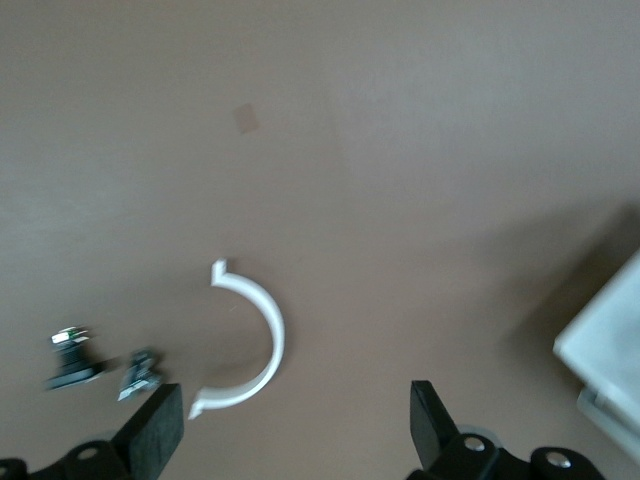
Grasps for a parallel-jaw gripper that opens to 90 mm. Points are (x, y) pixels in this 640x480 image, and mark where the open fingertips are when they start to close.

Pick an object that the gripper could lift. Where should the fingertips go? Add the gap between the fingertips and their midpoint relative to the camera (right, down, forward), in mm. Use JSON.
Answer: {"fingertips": [[265, 348], [291, 352]], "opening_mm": 33, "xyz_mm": [-56, 133, 484]}

